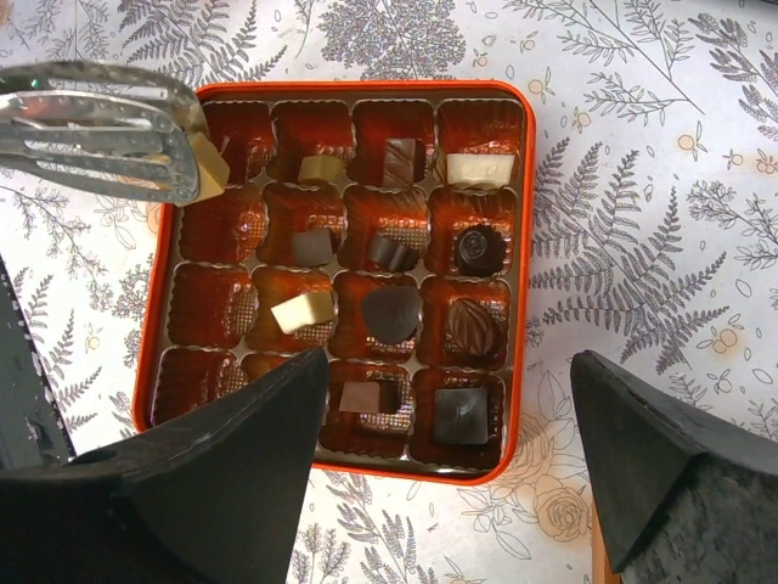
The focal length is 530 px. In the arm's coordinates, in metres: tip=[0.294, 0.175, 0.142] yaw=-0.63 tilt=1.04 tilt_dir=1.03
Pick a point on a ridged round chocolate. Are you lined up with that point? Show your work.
Ridged round chocolate: pixel (473, 331)
Where the gripper would land if lowered straight down: (485, 370)
Gap right in the image ~ -0.007 m
Gap up in the image ~ 0.020 m
Image right, in the arm's axes = (cos(yaw), sin(yaw)) = (cos(-0.63), sin(-0.63)) = (0.808, -0.589)
Image up, in the arm's axes = (-sin(yaw), cos(yaw)) = (0.589, 0.808)
Move = gap right * image right + gap up * image up = -0.007 * (0.808, -0.589) + 0.020 * (0.589, 0.808) = (0.006, 0.020) m
New position = tip + move = (0.294, 0.175) + (0.006, 0.020) = (0.300, 0.195) m
Distance to move = sqrt(0.006**2 + 0.020**2) = 0.021 m
Lined up (within 0.02 m)? 0.021 >= 0.02, so no
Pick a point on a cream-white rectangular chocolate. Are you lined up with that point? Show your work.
Cream-white rectangular chocolate: pixel (304, 310)
Where the gripper would land if lowered straight down: (485, 370)
Gap right in the image ~ -0.090 m
Gap up in the image ~ 0.031 m
Image right, in the arm's axes = (cos(yaw), sin(yaw)) = (cos(-0.63), sin(-0.63)) = (0.808, -0.589)
Image up, in the arm's axes = (-sin(yaw), cos(yaw)) = (0.589, 0.808)
Move = gap right * image right + gap up * image up = -0.090 * (0.808, -0.589) + 0.031 * (0.589, 0.808) = (-0.054, 0.078) m
New position = tip + move = (0.294, 0.175) + (-0.054, 0.078) = (0.240, 0.253) m
Distance to move = sqrt((-0.054)**2 + 0.078**2) = 0.095 m
Lined up (within 0.02 m)? 0.095 >= 0.02, so no
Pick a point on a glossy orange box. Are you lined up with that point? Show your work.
Glossy orange box: pixel (225, 274)
Where the gripper would land if lowered straight down: (485, 370)
Gap right in the image ~ -0.139 m
Gap up in the image ~ 0.051 m
Image right, in the arm's axes = (cos(yaw), sin(yaw)) = (cos(-0.63), sin(-0.63)) = (0.808, -0.589)
Image up, in the arm's axes = (-sin(yaw), cos(yaw)) = (0.589, 0.808)
Move = gap right * image right + gap up * image up = -0.139 * (0.808, -0.589) + 0.051 * (0.589, 0.808) = (-0.082, 0.123) m
New position = tip + move = (0.294, 0.175) + (-0.082, 0.123) = (0.212, 0.298) m
Distance to move = sqrt((-0.082)**2 + 0.123**2) = 0.148 m
Lined up (within 0.02 m)? 0.148 >= 0.02, so no
